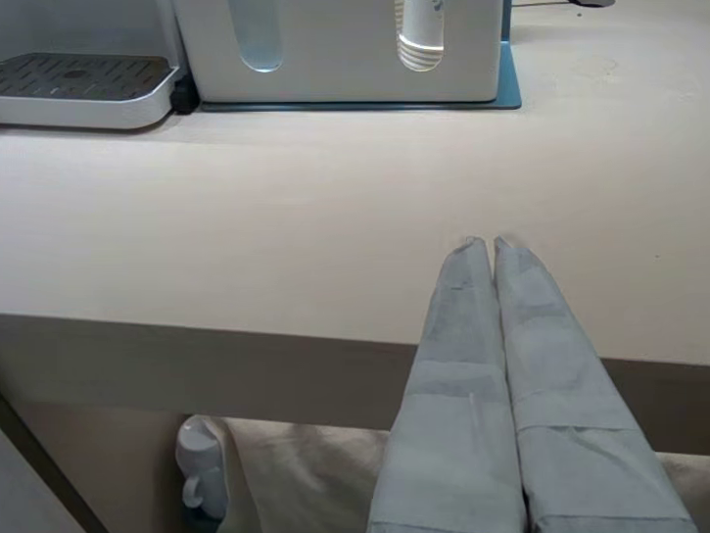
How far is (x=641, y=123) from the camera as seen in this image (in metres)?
0.553

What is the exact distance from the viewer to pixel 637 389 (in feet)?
1.188

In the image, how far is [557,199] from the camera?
47.4cm

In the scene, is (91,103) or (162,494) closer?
(91,103)

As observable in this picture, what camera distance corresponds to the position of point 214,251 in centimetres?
46.1

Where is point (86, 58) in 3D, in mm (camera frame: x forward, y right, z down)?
(670, -259, -202)

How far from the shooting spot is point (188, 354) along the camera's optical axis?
0.426 m

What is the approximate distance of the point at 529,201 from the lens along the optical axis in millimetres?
475

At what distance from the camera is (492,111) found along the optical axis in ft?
1.931

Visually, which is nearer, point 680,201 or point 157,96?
point 680,201

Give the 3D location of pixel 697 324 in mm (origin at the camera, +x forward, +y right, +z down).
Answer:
(364, 207, 35)

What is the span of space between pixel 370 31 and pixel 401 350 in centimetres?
31.2

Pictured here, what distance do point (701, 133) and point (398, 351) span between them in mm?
358

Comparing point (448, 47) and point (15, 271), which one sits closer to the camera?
point (15, 271)

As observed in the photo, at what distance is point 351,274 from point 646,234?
21.1 centimetres

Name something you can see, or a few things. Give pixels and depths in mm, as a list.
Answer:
- table (299, 228): 473 mm

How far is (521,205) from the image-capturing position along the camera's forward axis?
0.473 metres

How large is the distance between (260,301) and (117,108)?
277 mm
